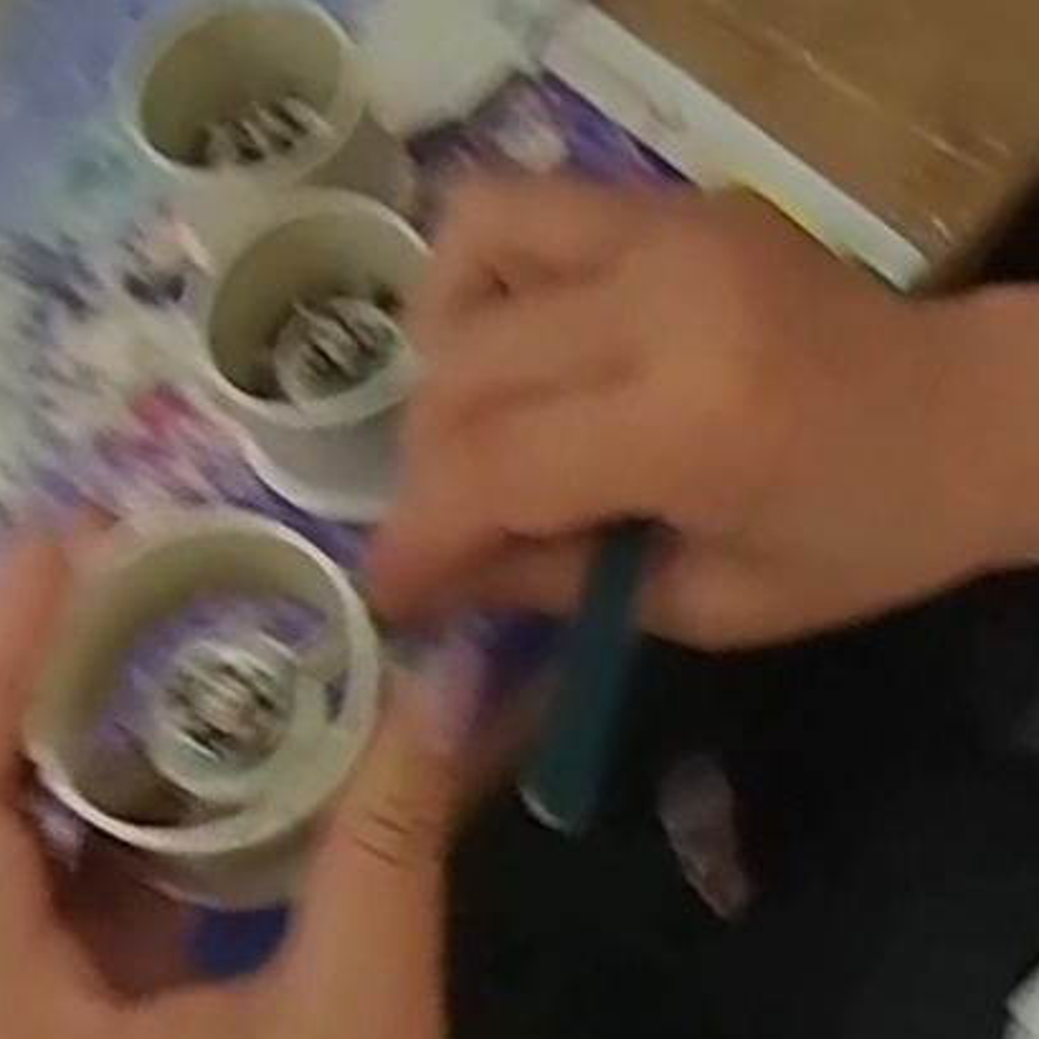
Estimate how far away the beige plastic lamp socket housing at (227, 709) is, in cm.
25.6
